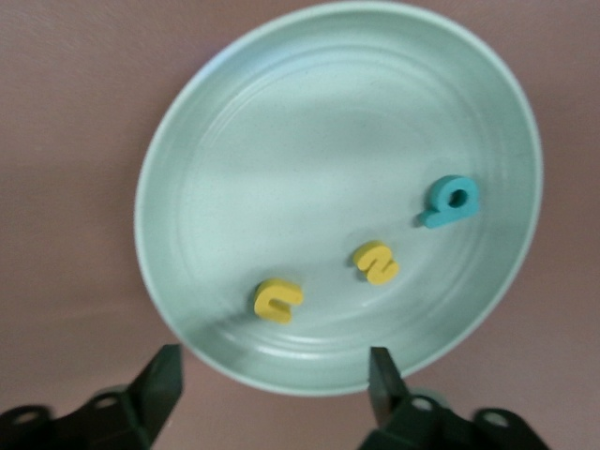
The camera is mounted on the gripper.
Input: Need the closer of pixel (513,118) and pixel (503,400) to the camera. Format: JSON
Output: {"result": "pixel (513,118)"}
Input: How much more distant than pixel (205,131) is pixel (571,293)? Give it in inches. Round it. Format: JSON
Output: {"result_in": 4}
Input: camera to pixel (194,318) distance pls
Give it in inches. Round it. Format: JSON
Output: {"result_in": 7}
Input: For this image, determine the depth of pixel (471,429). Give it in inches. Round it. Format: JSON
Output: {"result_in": 4}
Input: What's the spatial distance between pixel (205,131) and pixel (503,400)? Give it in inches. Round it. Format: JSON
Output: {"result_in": 12}
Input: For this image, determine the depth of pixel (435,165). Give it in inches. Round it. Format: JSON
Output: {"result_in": 8}
